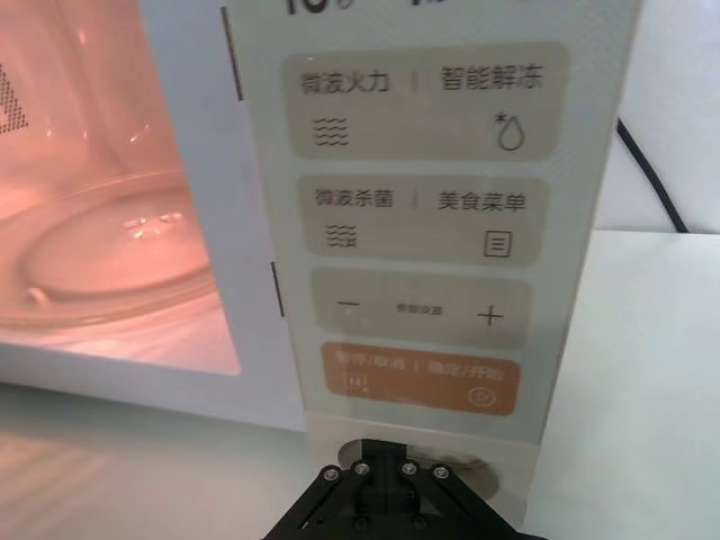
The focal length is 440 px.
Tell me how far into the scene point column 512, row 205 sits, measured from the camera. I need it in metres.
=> Approximately 0.099 metres.
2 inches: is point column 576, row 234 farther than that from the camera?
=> Yes.
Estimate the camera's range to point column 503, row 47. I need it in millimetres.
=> Approximately 83 millimetres.
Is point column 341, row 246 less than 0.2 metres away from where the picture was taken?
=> Yes.
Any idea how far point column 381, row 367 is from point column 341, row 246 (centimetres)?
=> Approximately 4.1 centimetres.
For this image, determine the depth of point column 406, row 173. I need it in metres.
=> Approximately 0.101 metres.
